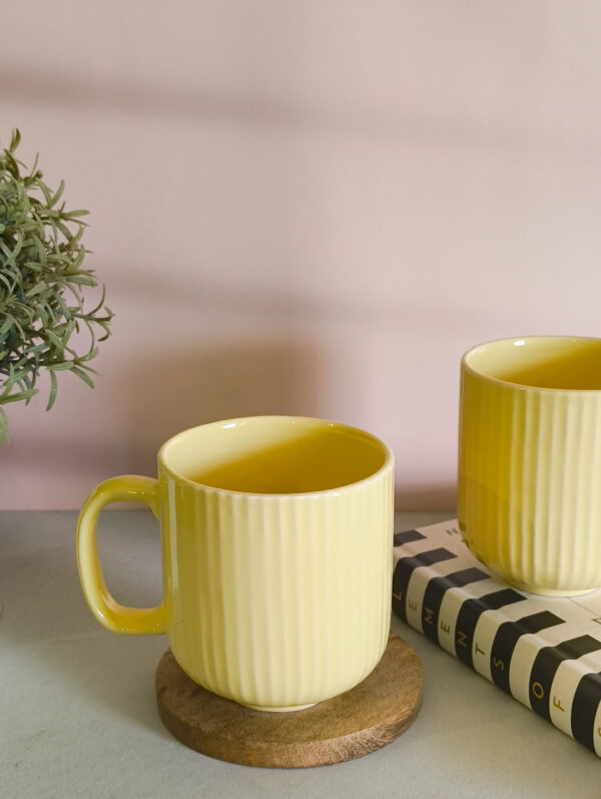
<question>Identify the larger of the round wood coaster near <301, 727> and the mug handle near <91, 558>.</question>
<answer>the round wood coaster</answer>
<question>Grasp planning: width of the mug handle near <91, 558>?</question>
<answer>3.5 cm</answer>
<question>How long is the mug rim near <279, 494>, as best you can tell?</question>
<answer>8.7 cm</answer>
